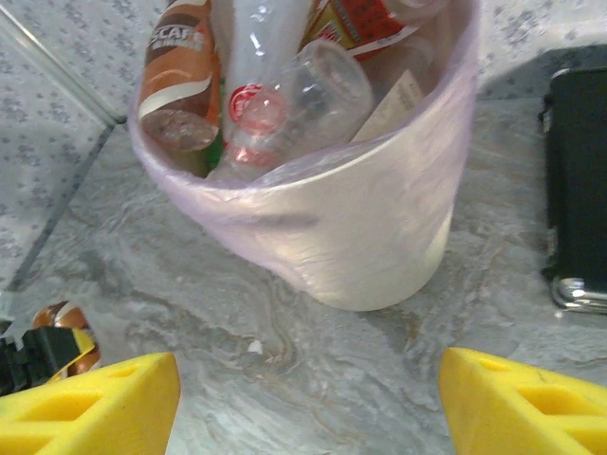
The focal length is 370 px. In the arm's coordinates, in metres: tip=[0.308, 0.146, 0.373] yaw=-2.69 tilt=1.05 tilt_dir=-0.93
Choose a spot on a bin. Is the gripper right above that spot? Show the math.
Bin: at (370, 238)
Where the gripper would land: (420, 441)
Offset right in the picture: about 0.003 m
Offset up in the picture: about 0.110 m
Picture right, in the arm's axes = (cos(yaw), sin(yaw)) = (cos(-2.69), sin(-2.69)) = (-0.900, -0.436)
Picture up, in the arm's axes = (-sin(yaw), cos(yaw)) = (0.436, -0.900)
Move = offset right * picture right + offset up * picture up = 0.003 * (-0.900, -0.436) + 0.110 * (0.436, -0.900) = (0.045, -0.100) m
New position = tip + move = (0.308, 0.146) + (0.045, -0.100) = (0.353, 0.046) m
Distance to move = sqrt(0.045^2 + (-0.100)^2) = 0.110 m
Lined up (within 0.02 m)? 0.110 >= 0.02, so no
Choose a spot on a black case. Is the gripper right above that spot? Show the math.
Black case: at (578, 180)
Where the gripper would land: (420, 441)
Offset right in the picture: about 0.209 m
Offset up in the picture: about 0.230 m
Picture right, in the arm's axes = (cos(yaw), sin(yaw)) = (cos(-2.69), sin(-2.69)) = (-0.900, -0.436)
Picture up, in the arm's axes = (-sin(yaw), cos(yaw)) = (0.436, -0.900)
Move = offset right * picture right + offset up * picture up = 0.209 * (-0.900, -0.436) + 0.230 * (0.436, -0.900) = (-0.088, -0.298) m
New position = tip + move = (0.308, 0.146) + (-0.088, -0.298) = (0.220, -0.152) m
Distance to move = sqrt((-0.088)^2 + (-0.298)^2) = 0.311 m
Lined up (within 0.02 m)? 0.311 >= 0.02, so no
